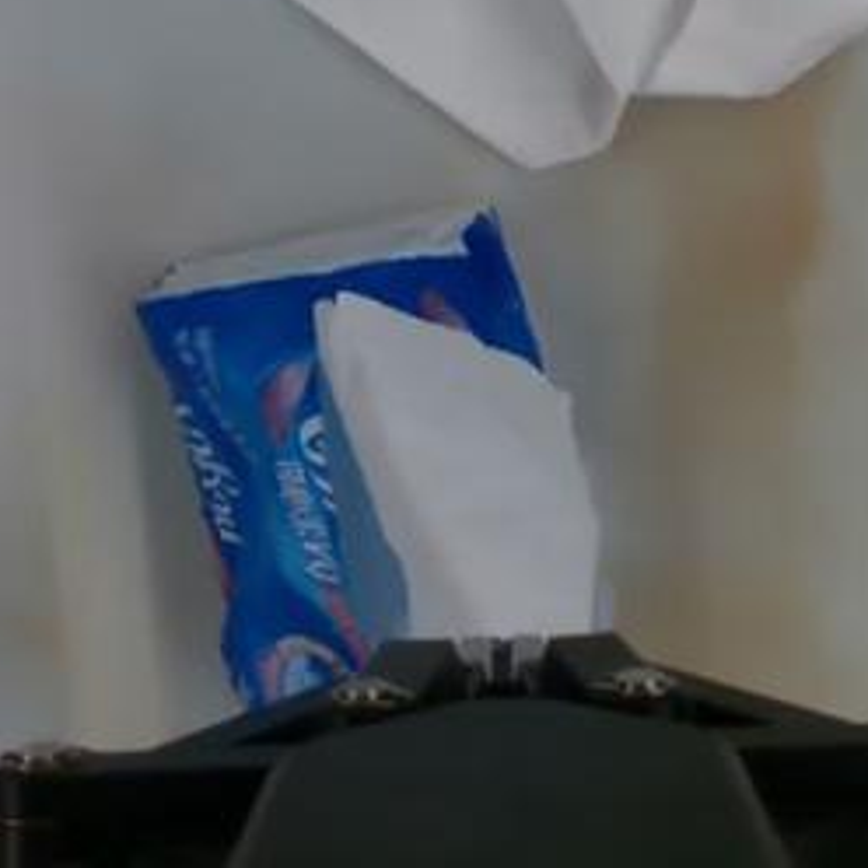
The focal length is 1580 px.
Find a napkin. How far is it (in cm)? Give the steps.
Pixel: (449, 411)
Opposite edges: (367, 485), (572, 438)
Span in pixels = sqrt((572 - 367)^2 + (485 - 438)^2) = 210 px
Actual span ≈ 5.1 cm
Distance from the camera = focal length * actual span / span in pixels = 1580 * 5.1 / 210 = 38.4 cm
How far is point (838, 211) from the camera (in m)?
0.445
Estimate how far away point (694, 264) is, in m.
0.448
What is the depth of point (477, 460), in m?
0.373
